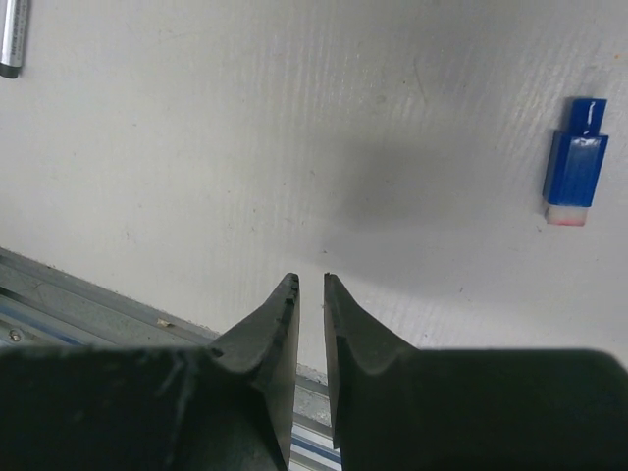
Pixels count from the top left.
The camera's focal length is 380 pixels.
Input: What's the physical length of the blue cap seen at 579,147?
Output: Taking its longest dimension, the blue cap seen at 579,147 measures about 1.3 inches.
